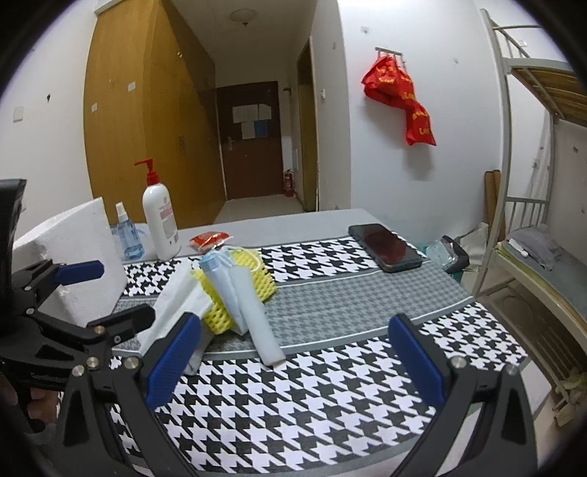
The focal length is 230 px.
In camera coordinates, the blue face mask seen at (217, 272) has a depth of 8.1 inches.
Between the blue face mask seen at (217, 272) and the pale foam tube seen at (253, 312), the distance is 2.1 inches.
Looking at the houndstooth cloth seen at (330, 385) and the pale foam tube seen at (253, 312), the camera sits closer to the houndstooth cloth.
The depth of the point at (251, 102) is 123.1 inches.
